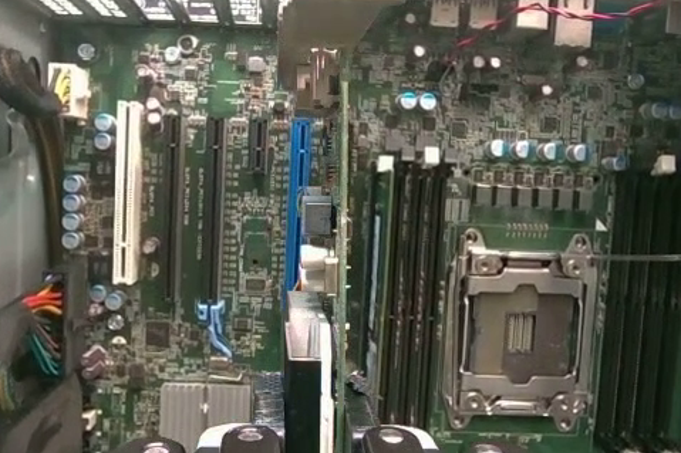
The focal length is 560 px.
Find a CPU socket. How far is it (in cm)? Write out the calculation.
Location: (521, 314)
Edge pixels: (515, 415), (523, 252)
Size in the image = sqrt((523 - 515)^2 + (415 - 252)^2) = 163 px
Actual size: about 8.3 cm
Depth = focal length * actual size / size in the image = 560 * 8.3 / 163 = 28.5 cm
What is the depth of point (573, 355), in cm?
28.3
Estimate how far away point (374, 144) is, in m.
0.275
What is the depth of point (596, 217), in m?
0.281
